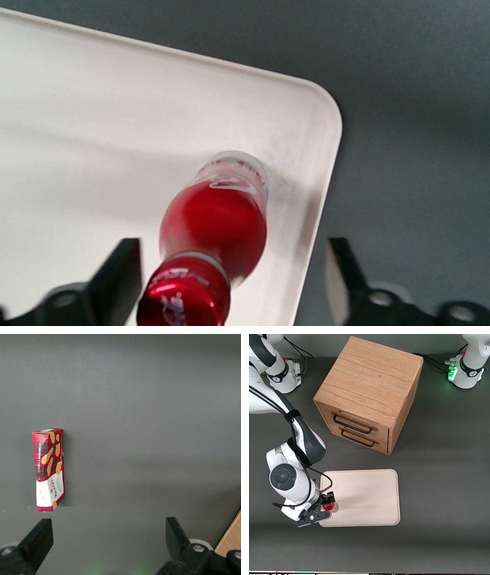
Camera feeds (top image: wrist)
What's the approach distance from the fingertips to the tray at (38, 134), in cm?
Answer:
Roughly 15.4 centimetres ahead of the tips.
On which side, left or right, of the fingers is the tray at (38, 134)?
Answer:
I'm going with left.
